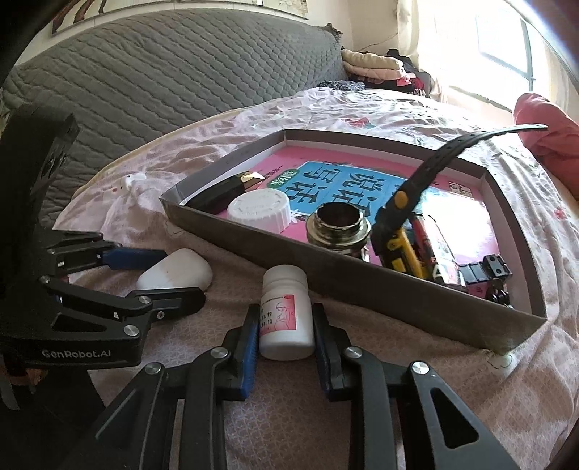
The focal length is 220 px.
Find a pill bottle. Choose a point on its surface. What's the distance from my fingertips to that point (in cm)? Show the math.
Where the fingertips would meet: pixel (289, 314), depth ≈ 12.9 cm
Pill bottle: pixel (286, 327), depth ≈ 9.3 cm
Forward = object depth - fingertip depth = 9.3 - 12.9 = -3.6 cm
Right of the fingertips ≈ -0.2 cm
Down from the fingertips ≈ -0.4 cm
Distance = √(forward² + right² + down²) = √((-3.6)² + (-0.2)² + (-0.4)²) = 3.6 cm
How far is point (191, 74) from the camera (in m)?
0.526
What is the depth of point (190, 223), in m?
0.161
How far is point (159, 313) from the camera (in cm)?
10.8
